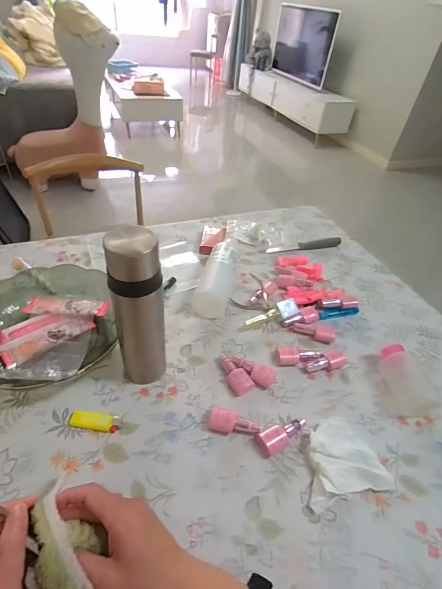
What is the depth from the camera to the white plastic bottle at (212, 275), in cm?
65.9
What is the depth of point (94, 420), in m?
0.436
